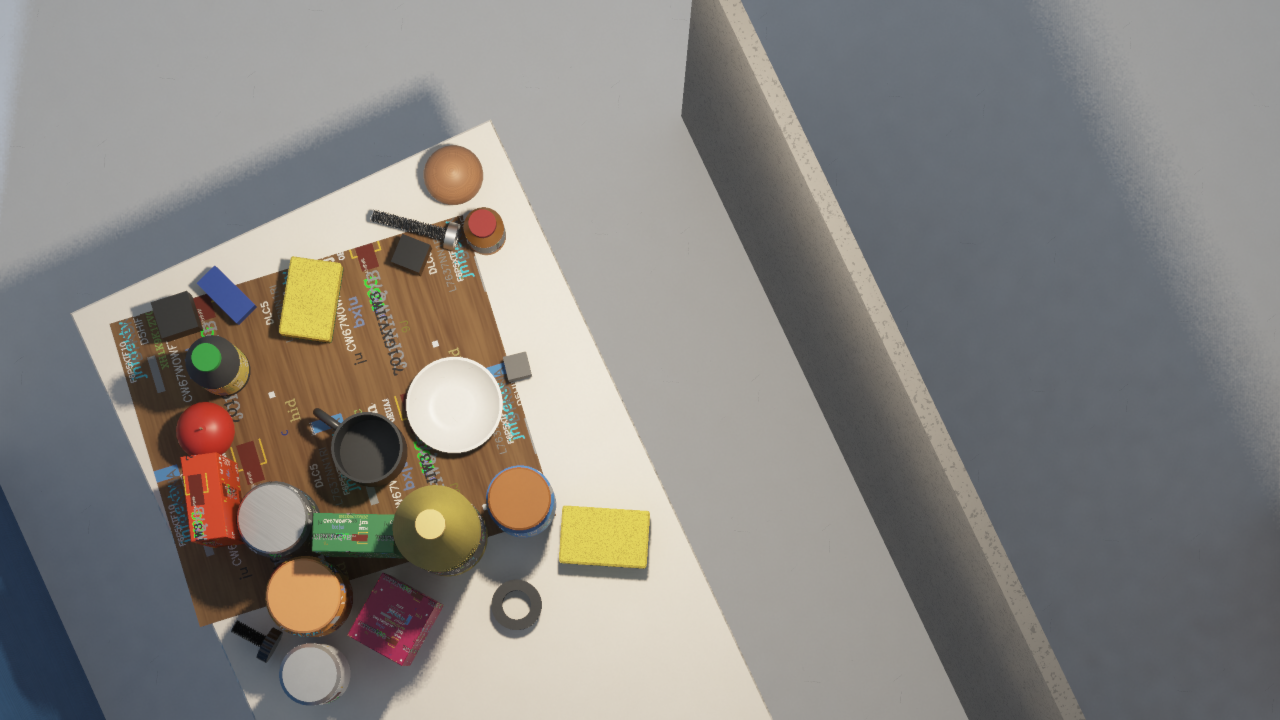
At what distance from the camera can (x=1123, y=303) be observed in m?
4.088

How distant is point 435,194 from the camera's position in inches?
134.38

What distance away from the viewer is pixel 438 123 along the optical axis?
410.9 cm

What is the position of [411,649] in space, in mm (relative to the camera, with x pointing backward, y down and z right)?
(-3292, 309, -244)

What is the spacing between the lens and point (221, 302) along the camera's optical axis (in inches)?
134.91

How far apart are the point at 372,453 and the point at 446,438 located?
3.31 inches

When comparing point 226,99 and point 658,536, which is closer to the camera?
point 658,536

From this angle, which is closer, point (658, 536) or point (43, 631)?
point (658, 536)

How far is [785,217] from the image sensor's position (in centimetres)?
346.5

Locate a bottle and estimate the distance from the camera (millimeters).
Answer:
[485,231], 3354 millimeters

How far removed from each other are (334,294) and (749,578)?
875mm

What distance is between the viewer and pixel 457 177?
11.143 ft

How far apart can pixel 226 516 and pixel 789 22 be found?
48.57 inches

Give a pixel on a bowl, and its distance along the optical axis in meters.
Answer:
(454,404), 3.433 meters

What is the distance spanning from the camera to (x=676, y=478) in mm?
4063

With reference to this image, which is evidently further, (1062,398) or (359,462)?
(1062,398)

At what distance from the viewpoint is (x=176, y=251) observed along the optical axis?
4091mm

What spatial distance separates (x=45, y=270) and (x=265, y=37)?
1.396 ft

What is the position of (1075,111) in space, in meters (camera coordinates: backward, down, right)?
(-4.113, -0.331, 0.580)
